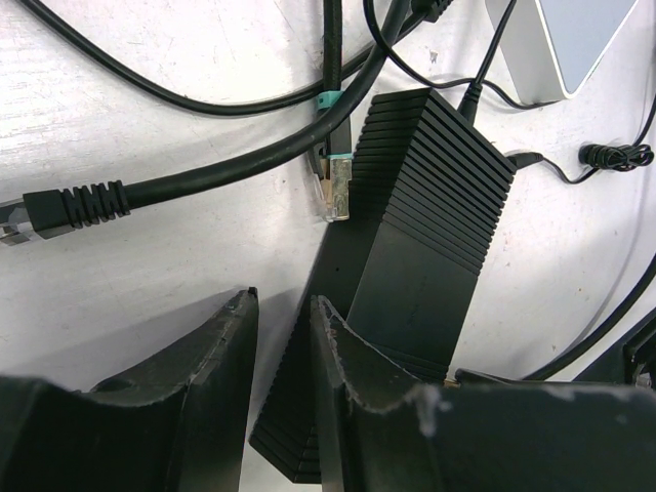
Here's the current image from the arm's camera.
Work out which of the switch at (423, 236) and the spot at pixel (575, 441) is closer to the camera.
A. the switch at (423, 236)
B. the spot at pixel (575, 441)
B.
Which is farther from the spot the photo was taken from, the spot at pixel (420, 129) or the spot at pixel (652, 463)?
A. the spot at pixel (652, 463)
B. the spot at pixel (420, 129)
B.
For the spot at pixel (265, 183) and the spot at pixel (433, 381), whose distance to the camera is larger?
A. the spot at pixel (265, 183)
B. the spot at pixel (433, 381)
B.
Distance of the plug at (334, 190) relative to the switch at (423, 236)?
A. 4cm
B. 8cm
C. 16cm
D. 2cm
A.
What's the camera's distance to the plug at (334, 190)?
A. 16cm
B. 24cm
A.
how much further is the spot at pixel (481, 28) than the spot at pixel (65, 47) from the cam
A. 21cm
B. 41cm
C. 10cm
C.
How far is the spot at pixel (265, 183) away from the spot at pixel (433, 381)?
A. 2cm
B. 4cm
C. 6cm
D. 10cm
D.
